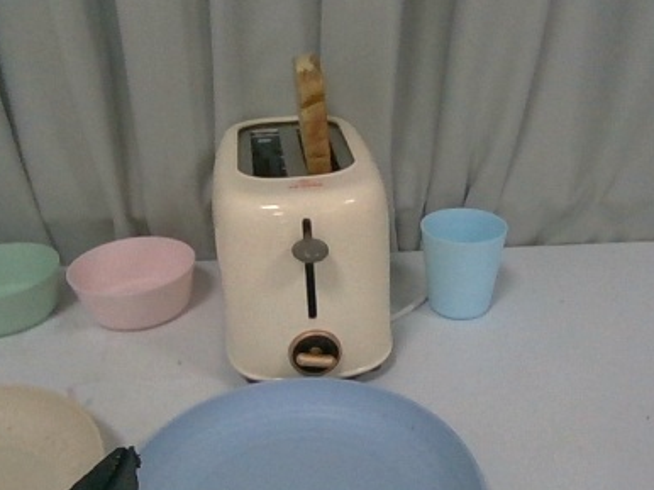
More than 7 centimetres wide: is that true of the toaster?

yes

